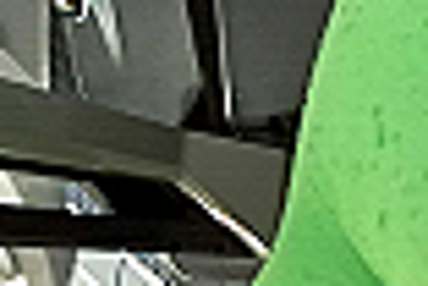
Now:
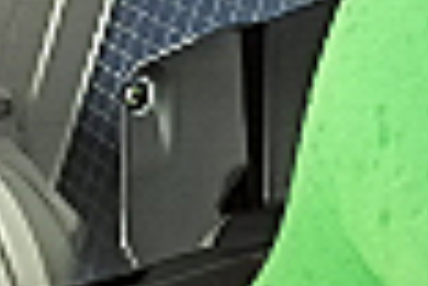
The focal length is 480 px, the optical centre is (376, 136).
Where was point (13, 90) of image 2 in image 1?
out of view
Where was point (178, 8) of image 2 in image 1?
out of view
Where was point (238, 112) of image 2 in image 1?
[183, 23]
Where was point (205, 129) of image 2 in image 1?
[152, 41]
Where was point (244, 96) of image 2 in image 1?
[187, 1]
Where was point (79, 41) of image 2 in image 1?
out of view
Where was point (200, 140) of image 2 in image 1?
[148, 54]
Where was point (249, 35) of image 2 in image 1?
out of view
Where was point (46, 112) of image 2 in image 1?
out of view
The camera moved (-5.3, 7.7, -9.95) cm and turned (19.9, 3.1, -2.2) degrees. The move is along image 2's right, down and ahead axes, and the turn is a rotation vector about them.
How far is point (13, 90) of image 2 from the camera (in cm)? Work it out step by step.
In image 1: out of view, so can't triangulate
Estimated depth: about 104.8 cm
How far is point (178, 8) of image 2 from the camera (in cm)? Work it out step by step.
In image 1: out of view, so can't triangulate
Estimated depth: about 104.1 cm
